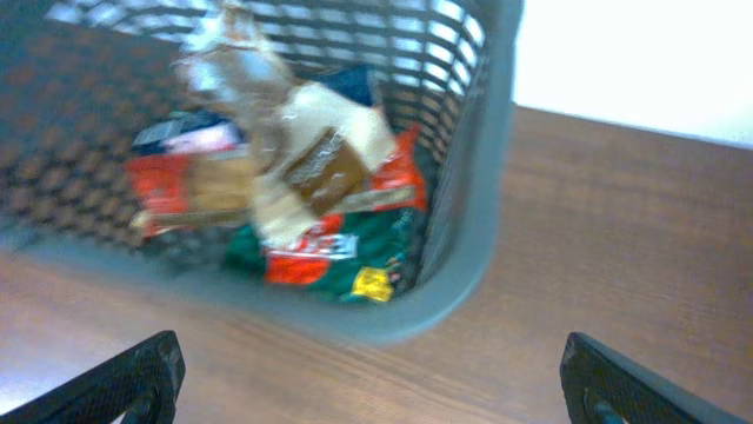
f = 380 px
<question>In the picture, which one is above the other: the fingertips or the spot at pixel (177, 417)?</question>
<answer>the fingertips</answer>
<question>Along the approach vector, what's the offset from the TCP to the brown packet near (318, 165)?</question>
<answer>32.3 cm</answer>
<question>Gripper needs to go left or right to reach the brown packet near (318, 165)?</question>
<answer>left</answer>
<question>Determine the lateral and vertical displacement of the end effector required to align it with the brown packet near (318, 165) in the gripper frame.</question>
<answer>left 6.1 cm / down 5.6 cm</answer>
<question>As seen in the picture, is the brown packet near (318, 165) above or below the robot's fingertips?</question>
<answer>above</answer>
